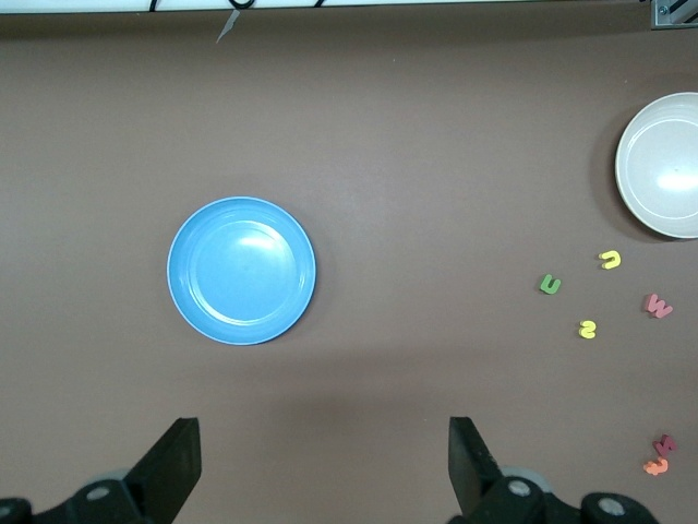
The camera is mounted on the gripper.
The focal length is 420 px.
what's the real distance the surface at column 218, row 374 to the surface at column 176, row 274
Reply in plain English.
=> Straight-line distance, the surface at column 218, row 374 to the surface at column 176, row 274: 0.150 m.
I need to know if the surface at column 284, row 436 is closer than 0.3 m to the camera.
=> No
Quick one: depth of the surface at column 7, row 193? Use a full sentence.
=> The camera sees the surface at column 7, row 193 at a depth of 0.580 m.
Estimate the distance that separates the surface at column 284, row 436 and the surface at column 348, row 31. Use a full sentence.
=> Taking depth into account, the surface at column 284, row 436 and the surface at column 348, row 31 are 0.571 m apart.
The surface at column 200, row 390 — depth? Use a full sentence.
=> The photo places the surface at column 200, row 390 at a depth of 0.587 m.
Give me the depth of the surface at column 348, row 31. Use a full sentence.
=> The camera's distance to the surface at column 348, row 31 comes out to 0.583 m.
Is distance camera to the surface at column 218, row 374 smaller than 1 m?
=> Yes
